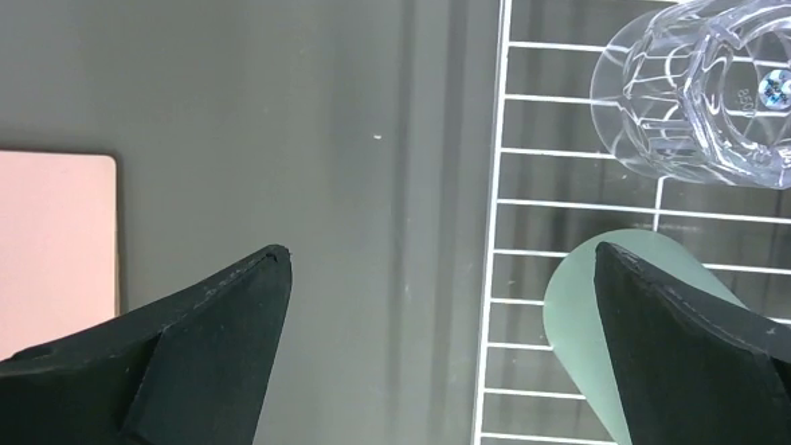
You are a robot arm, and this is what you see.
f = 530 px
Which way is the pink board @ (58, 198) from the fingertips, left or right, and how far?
23.2 centimetres left
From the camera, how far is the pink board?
31.6 centimetres
